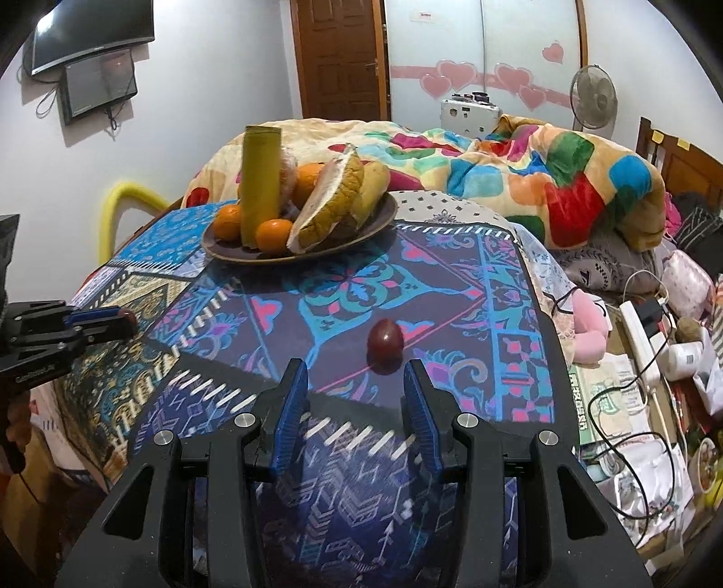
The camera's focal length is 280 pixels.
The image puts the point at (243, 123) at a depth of 1.7 meters.
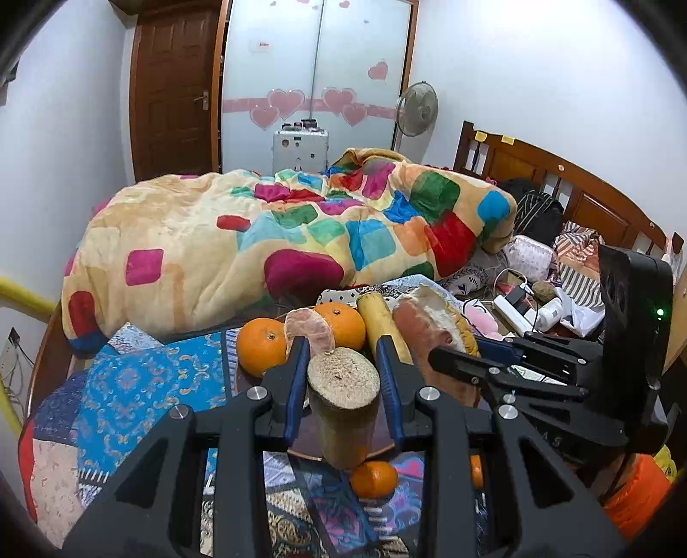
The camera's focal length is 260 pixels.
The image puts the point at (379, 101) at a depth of 1.8 meters.
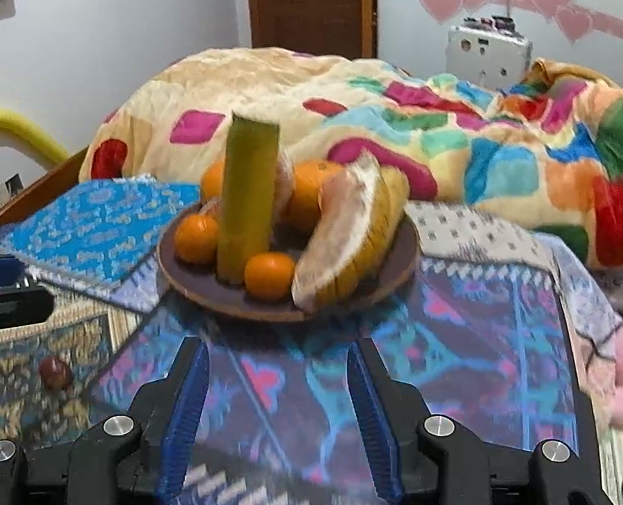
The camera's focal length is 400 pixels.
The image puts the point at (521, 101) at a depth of 0.9 meters.
